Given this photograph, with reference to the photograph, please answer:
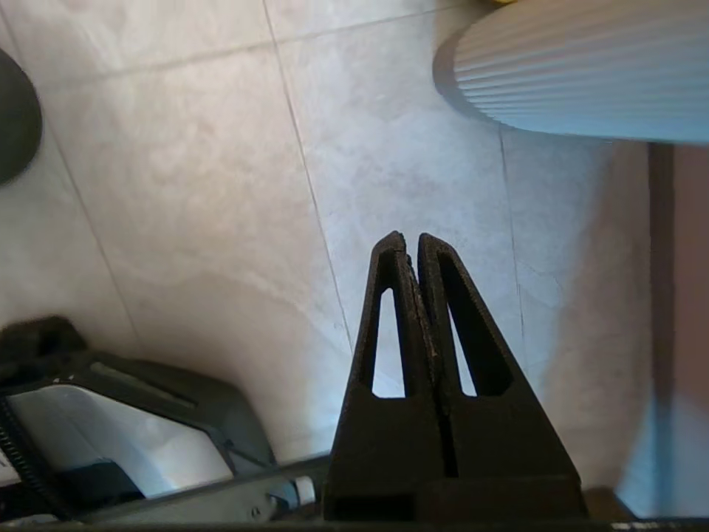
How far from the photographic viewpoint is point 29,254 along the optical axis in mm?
662

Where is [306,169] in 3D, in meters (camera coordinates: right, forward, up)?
(-0.067, 0.693, 0.139)

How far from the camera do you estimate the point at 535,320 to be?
0.823 m

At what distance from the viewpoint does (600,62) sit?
0.336m

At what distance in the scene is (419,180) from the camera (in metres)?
0.724

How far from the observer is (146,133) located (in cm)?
64.6

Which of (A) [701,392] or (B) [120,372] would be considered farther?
(A) [701,392]

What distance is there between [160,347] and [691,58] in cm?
72.3

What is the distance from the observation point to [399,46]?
66.1 centimetres

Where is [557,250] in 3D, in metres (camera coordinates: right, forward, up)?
(0.348, 0.793, 0.026)

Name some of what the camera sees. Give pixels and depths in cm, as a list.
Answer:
- bin [6,111]: 52.4 cm

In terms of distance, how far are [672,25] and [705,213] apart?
532mm

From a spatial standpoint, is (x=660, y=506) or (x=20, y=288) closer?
(x=20, y=288)

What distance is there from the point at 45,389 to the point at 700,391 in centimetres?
93.5

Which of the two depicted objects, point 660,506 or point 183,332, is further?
point 660,506

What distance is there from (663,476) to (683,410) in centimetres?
18.6

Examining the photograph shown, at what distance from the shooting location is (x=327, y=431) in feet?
2.678

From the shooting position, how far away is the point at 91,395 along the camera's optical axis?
480 millimetres
